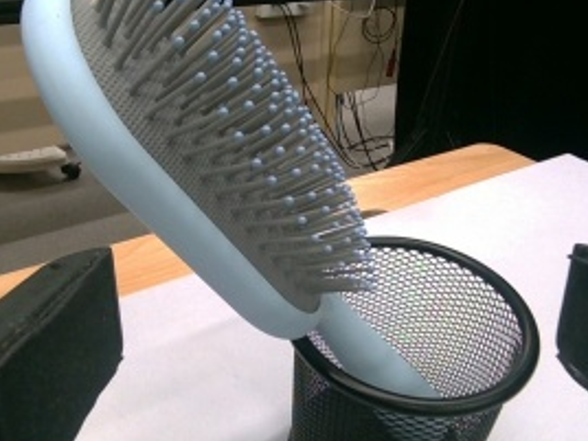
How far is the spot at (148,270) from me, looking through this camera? 36.5 cm
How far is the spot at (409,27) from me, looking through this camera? 129.0 cm
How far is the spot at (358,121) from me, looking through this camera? 169.1 cm
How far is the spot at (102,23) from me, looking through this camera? 9.8 cm
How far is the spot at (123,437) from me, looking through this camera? 22.8 cm
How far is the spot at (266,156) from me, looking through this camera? 11.1 cm
